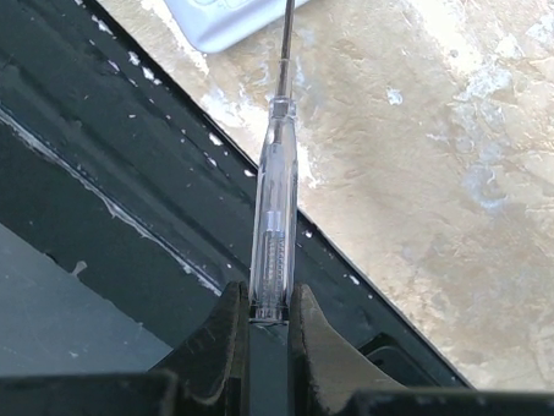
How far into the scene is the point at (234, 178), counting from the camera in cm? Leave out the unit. 24.0
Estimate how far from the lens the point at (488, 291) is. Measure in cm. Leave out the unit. 28.9
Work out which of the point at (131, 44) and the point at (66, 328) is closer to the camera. point at (131, 44)
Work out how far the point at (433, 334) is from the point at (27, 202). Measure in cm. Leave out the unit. 24.8
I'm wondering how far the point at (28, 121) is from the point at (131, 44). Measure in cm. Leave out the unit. 5.9
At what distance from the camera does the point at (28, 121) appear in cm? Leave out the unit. 21.8
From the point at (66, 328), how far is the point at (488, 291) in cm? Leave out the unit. 25.1
